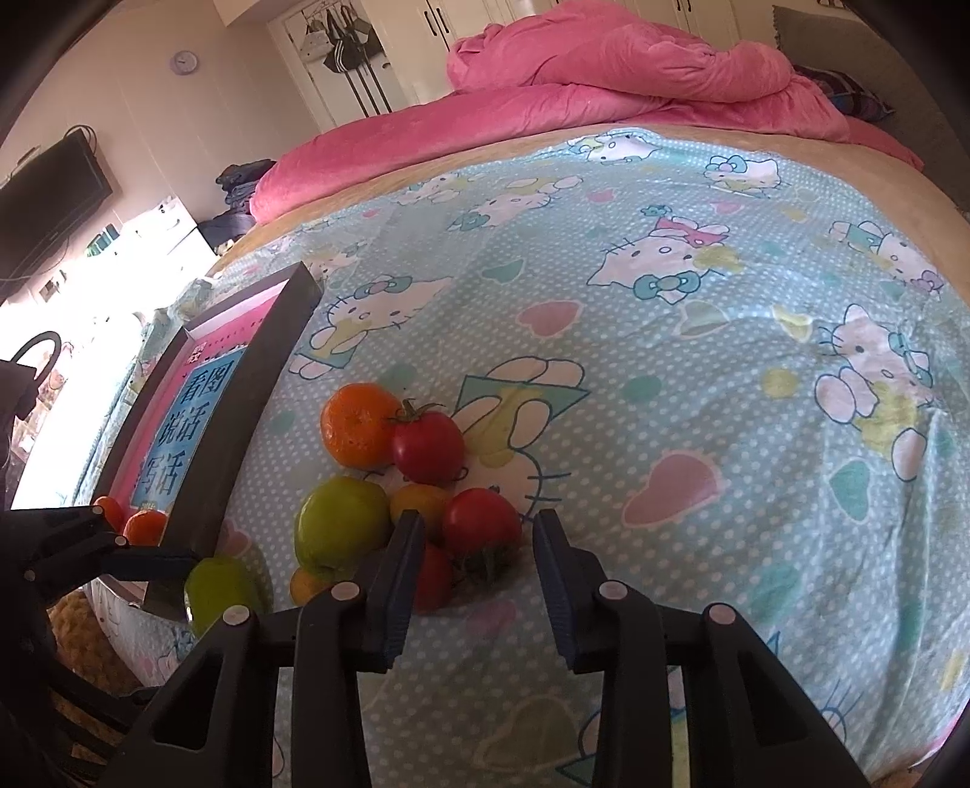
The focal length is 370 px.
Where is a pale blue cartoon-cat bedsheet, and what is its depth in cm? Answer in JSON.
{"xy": [692, 348], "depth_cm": 15.0}
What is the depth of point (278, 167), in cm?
65.9
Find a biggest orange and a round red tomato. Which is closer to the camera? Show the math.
Biggest orange: pixel (358, 414), depth ≈ 15.6 cm
Round red tomato: pixel (479, 518), depth ≈ 11.9 cm
Depths: 11.9 < 15.6
Closer: round red tomato
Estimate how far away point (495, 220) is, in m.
0.284
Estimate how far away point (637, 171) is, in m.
0.284
